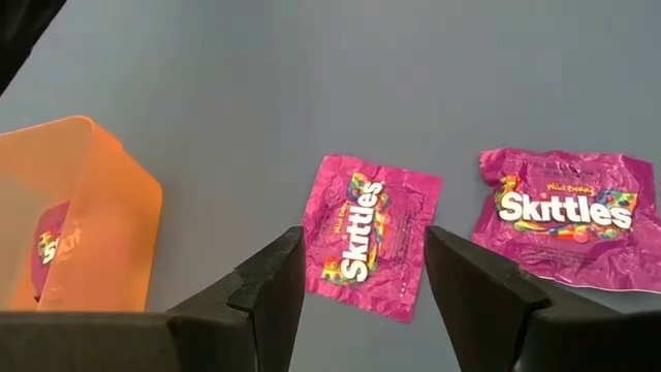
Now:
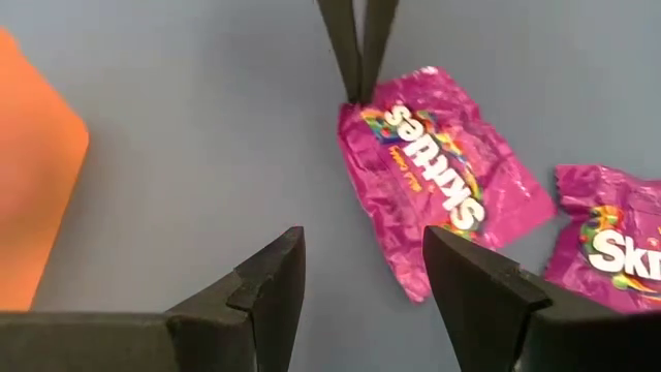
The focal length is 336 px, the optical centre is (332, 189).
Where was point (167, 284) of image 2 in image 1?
hidden
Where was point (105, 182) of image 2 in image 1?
[177, 219]
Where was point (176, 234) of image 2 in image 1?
[227, 244]
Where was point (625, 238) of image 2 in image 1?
[522, 195]
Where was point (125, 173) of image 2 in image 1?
[188, 210]
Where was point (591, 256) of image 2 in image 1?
[500, 212]
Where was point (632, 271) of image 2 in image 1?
[529, 217]
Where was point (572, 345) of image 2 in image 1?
on the gripper
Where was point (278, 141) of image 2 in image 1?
[285, 171]
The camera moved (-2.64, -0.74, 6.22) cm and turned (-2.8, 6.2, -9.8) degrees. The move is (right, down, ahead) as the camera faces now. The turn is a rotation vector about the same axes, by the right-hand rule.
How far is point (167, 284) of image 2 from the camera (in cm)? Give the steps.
In image 1: hidden, so can't triangulate
Estimated depth ≈ 13.0 cm
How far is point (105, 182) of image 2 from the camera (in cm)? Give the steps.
In image 1: (177, 219)
Lens distortion: small
With the camera's turn undone = (177, 219) rotated by (2.8, -6.2, 9.8) degrees = (129, 172)
Parallax in x = 129 − 105 = 24 px
Pixels from centre = 129 − 332 = -203 px
Depth = (focal length × move right − pixels from centre × move ahead) ÷ parallax = (336 × (-2.64) − (-203) × 6.22) ÷ 24 = (-887.04 − (-1262.66)) ÷ 24 = 375.62 ÷ 24 = 15.7 cm
